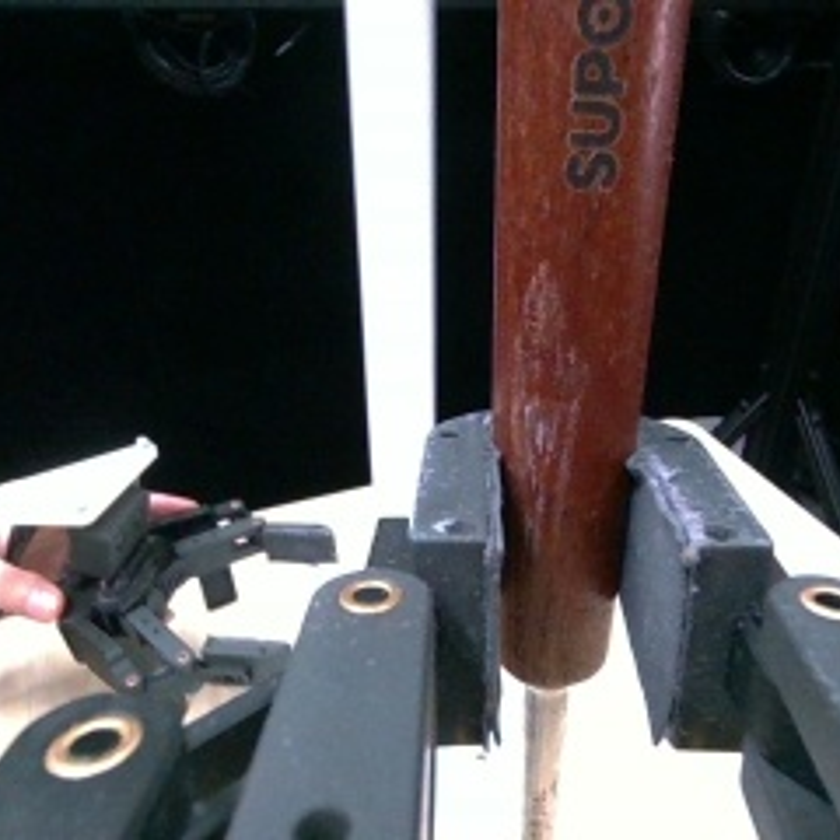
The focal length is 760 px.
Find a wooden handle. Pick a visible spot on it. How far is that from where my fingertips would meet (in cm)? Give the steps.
Where the fingertips would meet: at (542, 464), depth ≈ 11.2 cm
Wooden handle: at (589, 50), depth ≈ 6.9 cm
Forward = object depth - fingertip depth = 6.9 - 11.2 = -4.3 cm
Right of the fingertips ≈ 0.1 cm
Down from the fingertips ≈ -4.0 cm
Total distance = √(forward² + right² + down²) = √((-4.3)² + 0.1² + (-4.0)²) = 5.9 cm
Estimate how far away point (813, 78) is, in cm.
118.5
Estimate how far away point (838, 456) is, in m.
1.45
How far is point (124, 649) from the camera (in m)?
0.35
